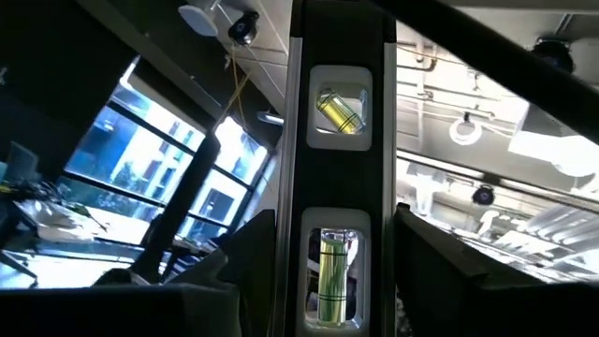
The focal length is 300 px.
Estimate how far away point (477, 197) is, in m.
4.204
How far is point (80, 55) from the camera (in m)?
2.652
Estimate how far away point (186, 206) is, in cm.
178.7
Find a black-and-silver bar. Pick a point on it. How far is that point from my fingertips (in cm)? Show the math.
Where the fingertips would meet: at (334, 221), depth ≈ 10.9 cm
Black-and-silver bar: at (338, 164), depth ≈ 9.8 cm
Ahead = object depth − fingertip depth = 9.8 − 10.9 = -1.1 cm
Right of the fingertips ≈ 0.0 cm
Down from the fingertips ≈ -2.0 cm
Total distance = √(ahead² + right² + down²) = √((-1.1)² + 0.0² + (-2.0)²) = 2.3 cm
